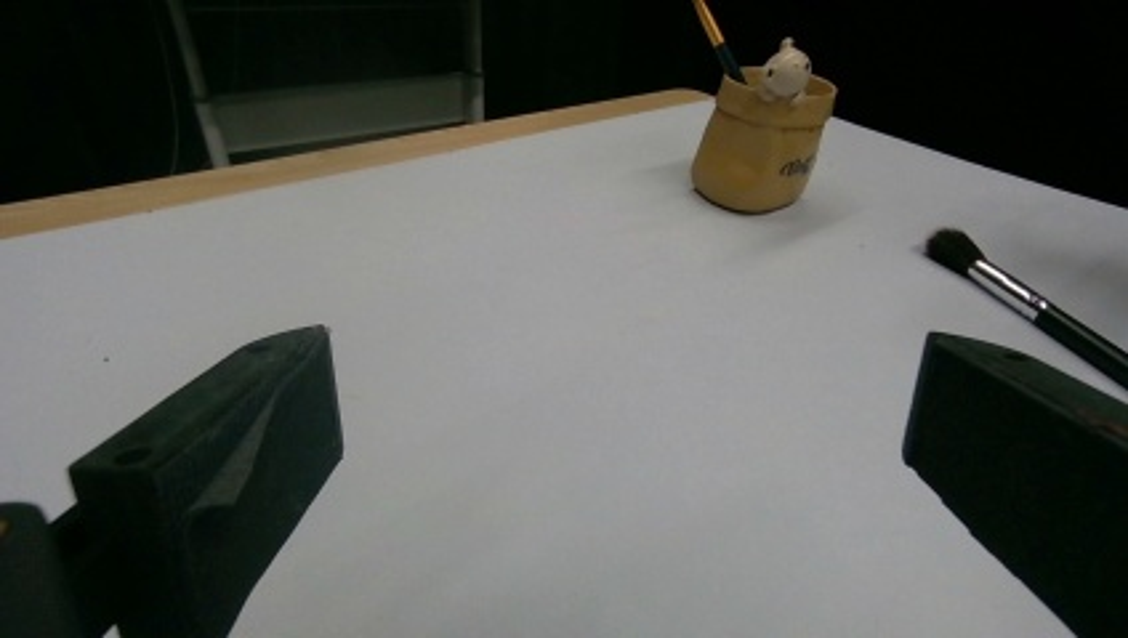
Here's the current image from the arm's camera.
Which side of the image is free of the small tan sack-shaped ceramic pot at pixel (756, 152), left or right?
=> left
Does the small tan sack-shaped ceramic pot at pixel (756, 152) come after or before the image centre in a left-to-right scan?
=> after
